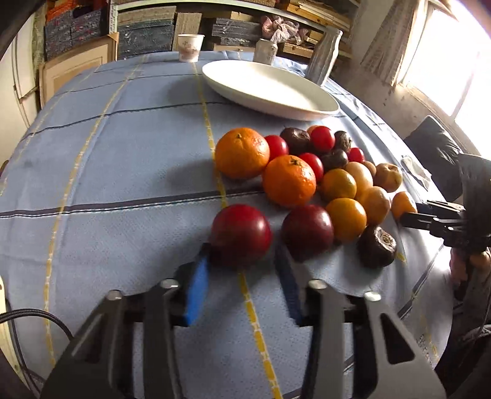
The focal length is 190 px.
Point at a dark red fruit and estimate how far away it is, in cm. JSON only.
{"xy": [241, 236], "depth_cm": 10.1}
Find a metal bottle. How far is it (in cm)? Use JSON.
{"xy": [326, 50], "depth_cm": 37.1}
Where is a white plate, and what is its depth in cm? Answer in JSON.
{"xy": [266, 89], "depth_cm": 31.1}
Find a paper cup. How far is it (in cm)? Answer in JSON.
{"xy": [188, 43], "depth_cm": 34.3}
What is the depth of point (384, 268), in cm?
13.1
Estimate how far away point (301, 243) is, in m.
0.116
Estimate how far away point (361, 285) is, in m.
0.120
